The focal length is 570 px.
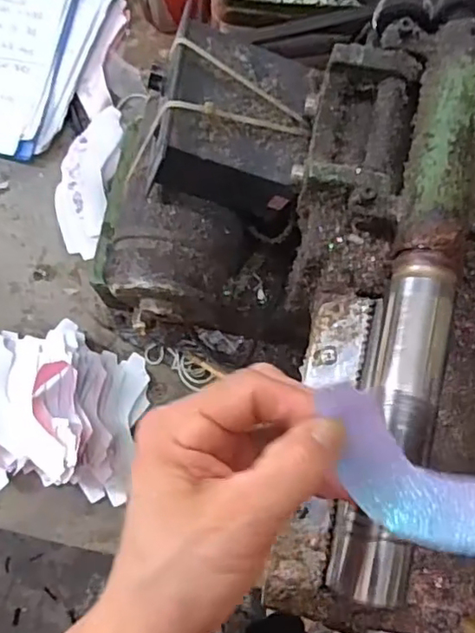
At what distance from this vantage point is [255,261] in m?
0.491

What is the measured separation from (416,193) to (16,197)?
41.2cm

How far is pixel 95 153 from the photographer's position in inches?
21.73

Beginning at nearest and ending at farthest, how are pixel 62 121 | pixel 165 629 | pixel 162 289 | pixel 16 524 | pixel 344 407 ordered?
pixel 165 629 → pixel 344 407 → pixel 162 289 → pixel 16 524 → pixel 62 121

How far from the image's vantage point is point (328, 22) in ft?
1.552

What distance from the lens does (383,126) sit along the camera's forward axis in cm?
33.5

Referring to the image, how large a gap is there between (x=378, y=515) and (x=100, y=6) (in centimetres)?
57.8

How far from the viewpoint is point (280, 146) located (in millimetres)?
370

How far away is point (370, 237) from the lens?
1.118 feet

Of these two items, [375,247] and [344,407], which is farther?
[375,247]

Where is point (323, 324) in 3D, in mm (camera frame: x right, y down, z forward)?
(51, 6, 336)

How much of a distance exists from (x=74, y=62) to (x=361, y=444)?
521 millimetres

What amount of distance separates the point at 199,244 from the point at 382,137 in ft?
0.444

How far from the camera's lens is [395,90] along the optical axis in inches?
13.40

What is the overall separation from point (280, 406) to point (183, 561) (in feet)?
0.221

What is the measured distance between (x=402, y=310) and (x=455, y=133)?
0.316 ft

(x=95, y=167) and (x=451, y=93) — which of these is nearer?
(x=451, y=93)

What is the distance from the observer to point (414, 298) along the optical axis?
29.6cm

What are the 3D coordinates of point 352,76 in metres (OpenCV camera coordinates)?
(0.067, -0.135, 0.352)

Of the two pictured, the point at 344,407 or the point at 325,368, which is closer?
the point at 344,407

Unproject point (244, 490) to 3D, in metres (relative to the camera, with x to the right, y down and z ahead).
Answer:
(0.002, 0.061, 0.192)

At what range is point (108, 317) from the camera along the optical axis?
1.800 feet

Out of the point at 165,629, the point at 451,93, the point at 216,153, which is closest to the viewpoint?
the point at 165,629
